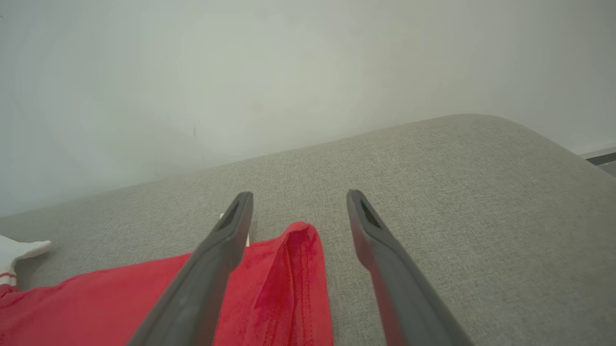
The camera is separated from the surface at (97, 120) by 42.0 centimetres.
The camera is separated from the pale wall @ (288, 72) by 40.4 centimetres.
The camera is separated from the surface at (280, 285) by 16.1 centimetres.
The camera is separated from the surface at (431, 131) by 31.3 centimetres.
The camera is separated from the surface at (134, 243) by 23.2 centimetres.
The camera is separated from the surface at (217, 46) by 37.1 centimetres.
